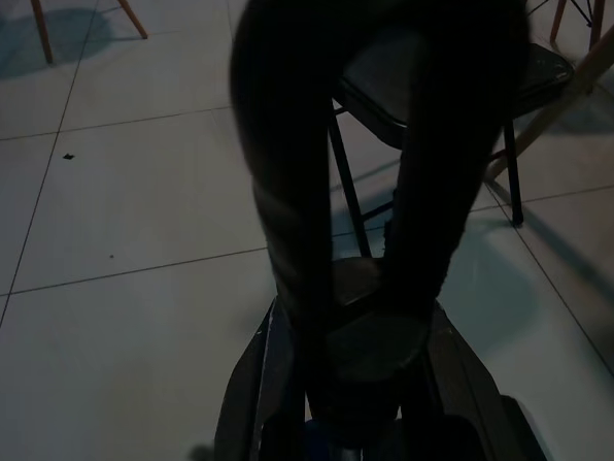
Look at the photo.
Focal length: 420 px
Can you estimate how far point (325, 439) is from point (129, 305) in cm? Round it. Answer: 86
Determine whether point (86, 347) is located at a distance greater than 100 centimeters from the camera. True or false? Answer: false
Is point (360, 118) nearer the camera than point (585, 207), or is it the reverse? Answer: point (360, 118)
